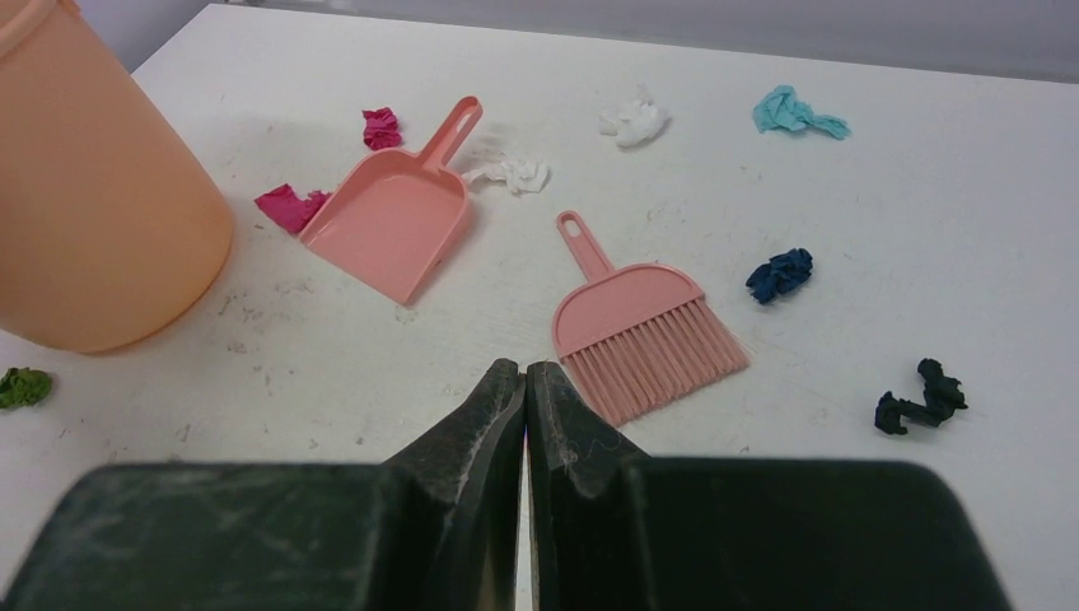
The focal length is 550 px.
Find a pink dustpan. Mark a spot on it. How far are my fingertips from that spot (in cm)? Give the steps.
Where the fingertips would meet: at (524, 372), depth ~ 14.9 cm
Pink dustpan: at (387, 228), depth ~ 51.9 cm
Ahead = object depth - fingertip depth = 51.9 - 14.9 = 37.0 cm
Right of the fingertips ~ -13.6 cm
Down from the fingertips ~ -9.0 cm
Distance = sqrt(ahead**2 + right**2 + down**2) = sqrt(37.0**2 + (-13.6)**2 + (-9.0)**2) = 40.4 cm
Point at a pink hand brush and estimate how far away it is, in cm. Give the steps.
Location: (645, 346)
Edges: (559, 354), (680, 272)
Apparent size = sqrt((680 - 559)**2 + (354 - 272)**2) = 146 px
Real size ~ 11.7 cm
Distance from the camera = focal length * real size / apparent size = 550 * 11.7 / 146 = 44.1 cm
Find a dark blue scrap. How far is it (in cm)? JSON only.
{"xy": [784, 273], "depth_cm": 41.1}
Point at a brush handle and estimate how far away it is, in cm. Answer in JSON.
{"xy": [593, 261], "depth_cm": 46.1}
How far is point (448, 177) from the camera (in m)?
0.511
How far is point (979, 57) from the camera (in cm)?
51.7
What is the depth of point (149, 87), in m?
0.741
